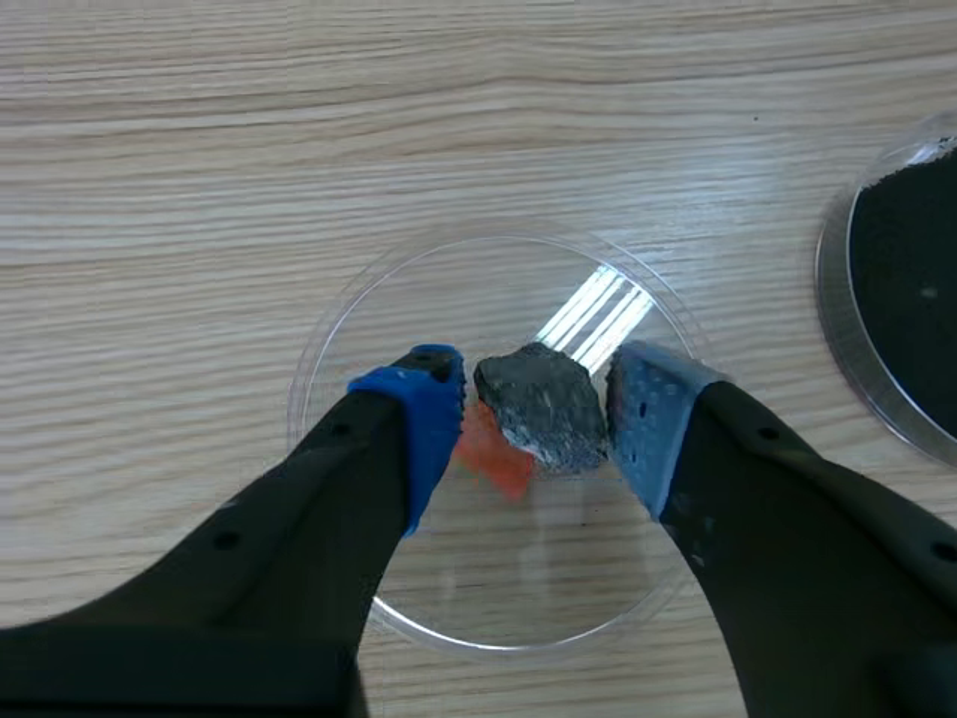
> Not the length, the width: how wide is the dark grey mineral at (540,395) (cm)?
2.4
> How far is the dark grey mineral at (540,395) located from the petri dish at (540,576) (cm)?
3.9
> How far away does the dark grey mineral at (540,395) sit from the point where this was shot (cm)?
13.2
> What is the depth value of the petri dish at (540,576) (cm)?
12.5
